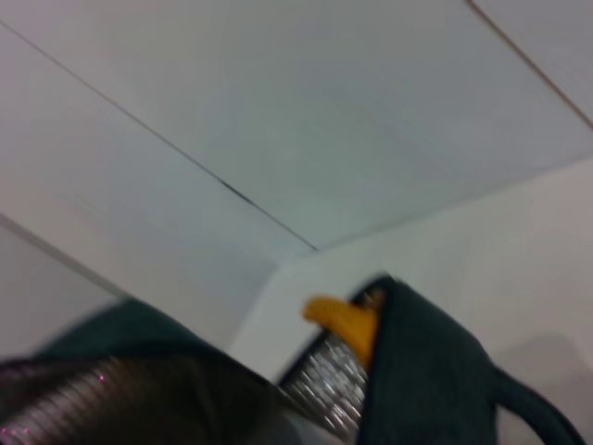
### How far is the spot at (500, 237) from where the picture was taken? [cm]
41.7 cm

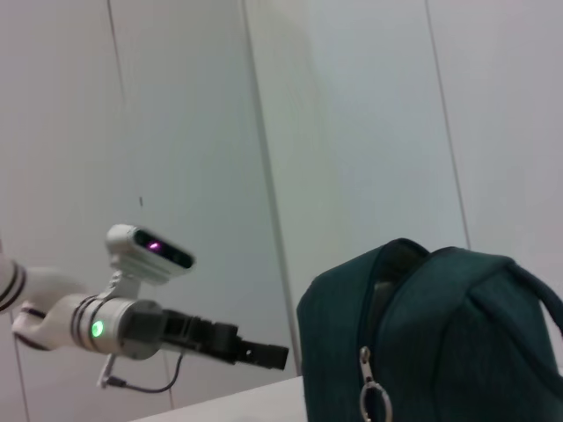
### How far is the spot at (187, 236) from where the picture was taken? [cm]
155.4 cm

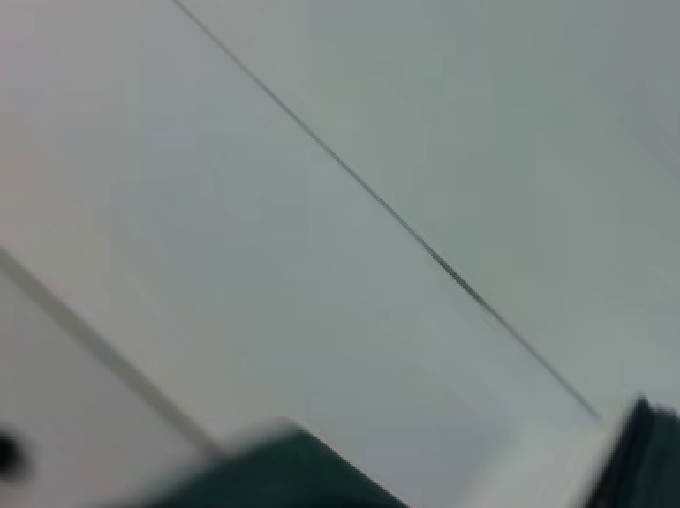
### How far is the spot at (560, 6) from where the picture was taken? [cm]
44.2 cm

